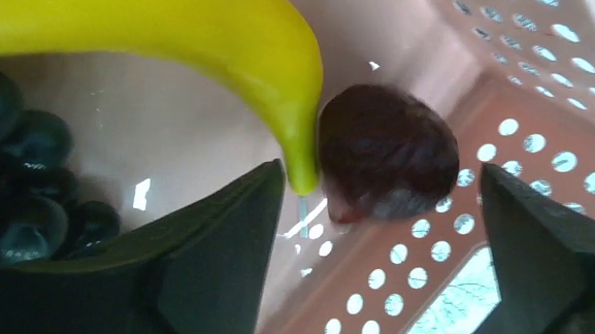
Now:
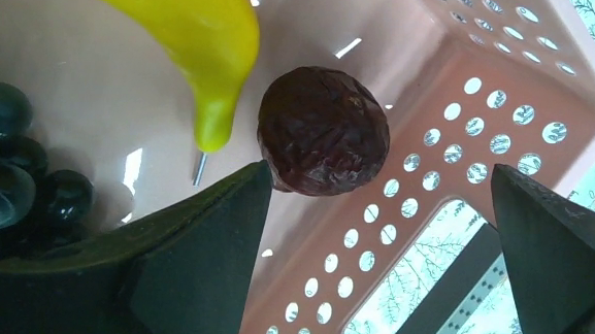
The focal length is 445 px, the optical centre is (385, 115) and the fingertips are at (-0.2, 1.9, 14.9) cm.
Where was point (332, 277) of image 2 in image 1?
[356, 318]
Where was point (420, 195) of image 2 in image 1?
[452, 238]
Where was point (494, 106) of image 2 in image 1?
[532, 151]
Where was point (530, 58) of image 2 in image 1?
[575, 104]
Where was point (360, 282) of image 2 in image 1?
[387, 327]
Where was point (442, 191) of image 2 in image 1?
[477, 235]
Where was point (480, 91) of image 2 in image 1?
[516, 133]
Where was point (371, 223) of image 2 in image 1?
[399, 264]
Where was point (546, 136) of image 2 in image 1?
[588, 186]
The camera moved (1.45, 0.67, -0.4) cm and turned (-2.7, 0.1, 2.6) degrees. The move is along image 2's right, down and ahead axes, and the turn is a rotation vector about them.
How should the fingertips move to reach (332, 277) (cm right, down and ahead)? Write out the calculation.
Match in image 1: (356, 318)
Lens distortion: small
With the camera's turn undone = (356, 318) rotated by (2.7, -0.1, -2.6) degrees = (364, 294)
Shift in x = 364 − 332 = 32 px
Pixels from centre = 364 − 385 = -21 px
Depth = (focal length × move right − pixels from centre × move ahead) / shift = (445 × 1.45 − (-21) × (-0.4)) / 32 = (645.25 − 8.4) / 32 = 636.85 / 32 = 19.9 cm
Right of the camera = (x − centre x) × depth / focal length = (332 − 385) × 19.9 / 445 = -2.4 cm
Down from the camera = (y − centre y) × depth / focal length = (277 − 115) × 19.9 / 445 = 7.2 cm
From the fingertips = (right, down, depth) − fingertips = (-2.4, 7.2, 19.9) − (-0.2, 1.9, 14.9) = (-2.2, 5.3, 5.0) cm
Would the fingertips close on that exact spot? no
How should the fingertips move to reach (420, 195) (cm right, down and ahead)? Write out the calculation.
Match in image 1: (452, 238)
Lens distortion: small
With the camera's turn undone = (452, 238) rotated by (2.7, -0.1, -2.6) degrees = (455, 213)
Shift in x = 455 − 420 = 35 px
Pixels from centre = 455 − 385 = 70 px
Depth = (focal length × move right − pixels from centre × move ahead) / shift = (445 × 1.45 − 70 × (-0.4)) / 35 = (645.25 − (-28)) / 35 = 673.25 / 35 = 19.2 cm
Right of the camera = (x − centre x) × depth / focal length = (420 − 385) × 19.2 / 445 = 1.5 cm
Down from the camera = (y − centre y) × depth / focal length = (195 − 115) × 19.2 / 445 = 3.5 cm
From the fingertips = (right, down, depth) − fingertips = (1.5, 3.5, 19.2) − (-0.2, 1.9, 14.9) = (1.7, 1.6, 4.3) cm
Would the fingertips close on that exact spot? no
